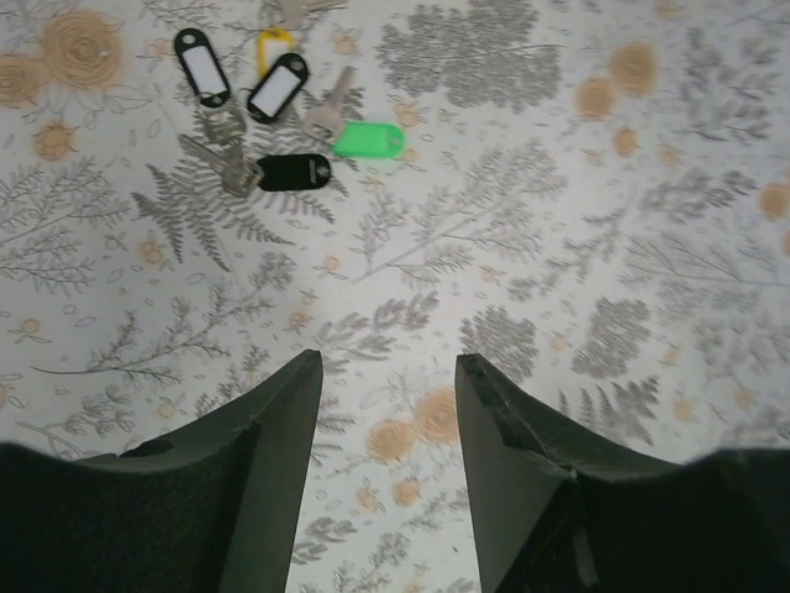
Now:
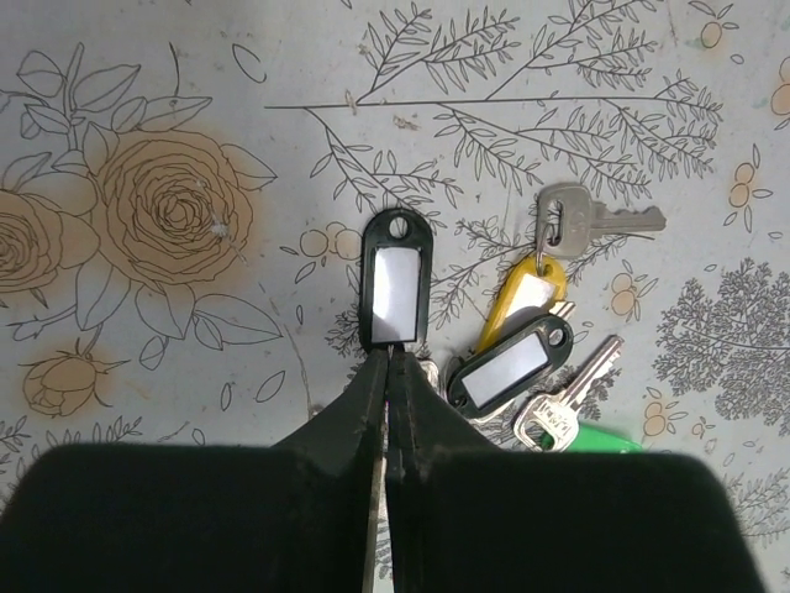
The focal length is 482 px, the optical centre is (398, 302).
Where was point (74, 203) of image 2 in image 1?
[36, 55]
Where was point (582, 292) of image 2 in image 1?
[314, 46]
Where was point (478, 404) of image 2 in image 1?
[271, 116]
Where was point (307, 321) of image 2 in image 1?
[162, 91]
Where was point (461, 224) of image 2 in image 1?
[225, 25]
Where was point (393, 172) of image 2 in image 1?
[180, 8]
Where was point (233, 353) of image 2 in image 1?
[129, 114]
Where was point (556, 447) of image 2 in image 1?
[333, 140]
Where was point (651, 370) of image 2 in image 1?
[385, 83]
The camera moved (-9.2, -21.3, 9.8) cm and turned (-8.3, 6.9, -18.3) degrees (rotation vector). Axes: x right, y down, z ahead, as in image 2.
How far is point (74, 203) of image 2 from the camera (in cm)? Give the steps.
Same point in image 1: (36, 55)
Lens distortion: small
Corrected for the turn = (36, 55) rotated by (8.3, -6.9, 18.3) degrees = (20, -213)
Disparity in y = -213 − 203 = -416 px
Pixels from centre = -213 − 302 = -515 px
Depth = (focal length × move down − pixels from centre × move ahead) ÷ disparity = (482 × (-21.3) − (-515) × 9.8) ÷ (-416) = (-10266.6 − (-5047)) ÷ (-416) = -5219.6 ÷ (-416) = 12.5 cm
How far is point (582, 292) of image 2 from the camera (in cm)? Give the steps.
Same point in image 1: (314, 46)
Lens distortion: small
Corrected for the turn = (314, 46) rotated by (8.3, -6.9, 18.3) degrees = (350, -83)
Disparity in y = -83 − 292 = -375 px
Pixels from centre = -83 − 302 = -385 px
Depth = (focal length × move down − pixels from centre × move ahead) ÷ disparity = (482 × (-21.3) − (-385) × 9.8) ÷ (-375) = (-10266.6 − (-3773)) ÷ (-375) = -6493.6 ÷ (-375) = 17.3 cm
